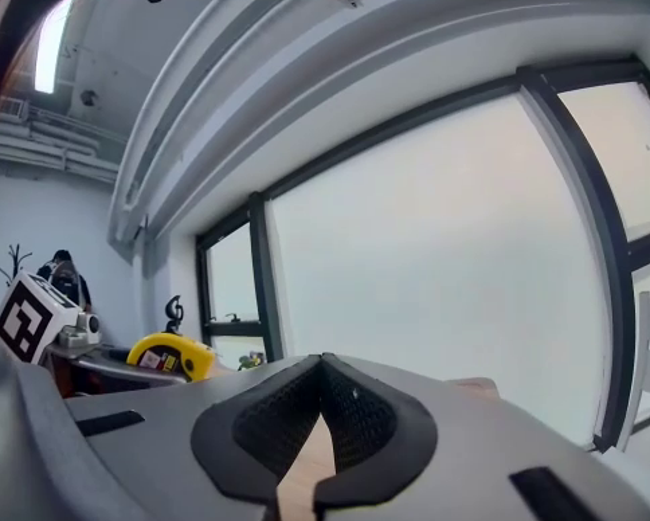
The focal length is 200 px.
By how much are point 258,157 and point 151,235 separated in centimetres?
190.4

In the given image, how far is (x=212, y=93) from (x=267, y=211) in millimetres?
773

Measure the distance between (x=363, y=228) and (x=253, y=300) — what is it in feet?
2.972

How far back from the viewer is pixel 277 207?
4.325 ft

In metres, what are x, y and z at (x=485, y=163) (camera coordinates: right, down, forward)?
(0.680, -0.411, 0.679)

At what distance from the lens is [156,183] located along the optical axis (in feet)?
3.895

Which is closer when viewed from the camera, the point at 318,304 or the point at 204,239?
the point at 318,304

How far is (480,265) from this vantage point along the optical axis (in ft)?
2.267

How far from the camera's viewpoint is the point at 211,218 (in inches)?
60.26

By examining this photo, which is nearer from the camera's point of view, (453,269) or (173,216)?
(453,269)

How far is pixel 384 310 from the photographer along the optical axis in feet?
2.949

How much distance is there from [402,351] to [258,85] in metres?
1.422

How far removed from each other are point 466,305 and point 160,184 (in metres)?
2.012

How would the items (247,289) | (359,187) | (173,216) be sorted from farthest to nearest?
(173,216) → (247,289) → (359,187)

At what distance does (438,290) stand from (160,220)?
2477 millimetres

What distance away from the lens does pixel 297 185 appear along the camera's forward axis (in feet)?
4.052

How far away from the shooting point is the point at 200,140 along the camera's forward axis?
1.002 metres

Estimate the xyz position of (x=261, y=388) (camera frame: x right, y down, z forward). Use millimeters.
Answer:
(-25, 51, 71)

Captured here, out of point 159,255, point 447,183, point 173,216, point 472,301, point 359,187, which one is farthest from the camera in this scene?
point 159,255

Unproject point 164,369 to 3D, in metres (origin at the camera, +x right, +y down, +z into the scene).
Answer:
(-0.146, 0.101, 0.143)

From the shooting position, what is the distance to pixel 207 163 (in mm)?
1210

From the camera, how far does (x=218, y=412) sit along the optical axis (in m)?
0.053

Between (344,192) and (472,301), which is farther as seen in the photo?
(344,192)
